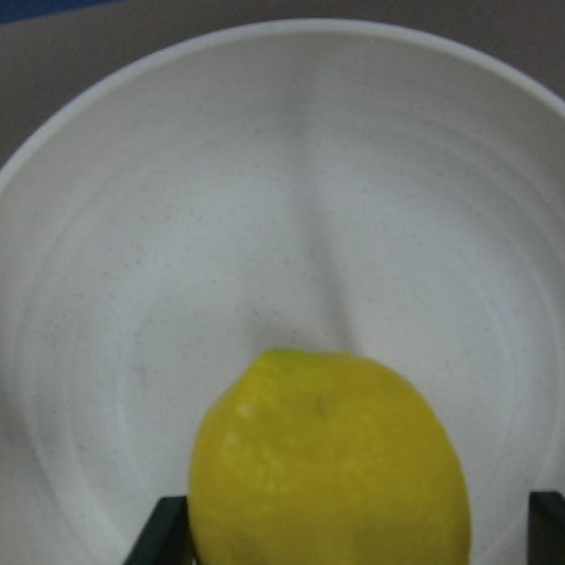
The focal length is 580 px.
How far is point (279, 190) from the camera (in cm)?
15.8
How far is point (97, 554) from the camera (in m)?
0.170
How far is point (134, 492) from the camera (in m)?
0.171
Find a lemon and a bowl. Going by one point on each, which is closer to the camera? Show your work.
Lemon: at (328, 494), depth ~ 12.8 cm
Bowl: at (353, 186), depth ~ 15.8 cm
Compare the depths: 12.8 < 15.8
Answer: lemon
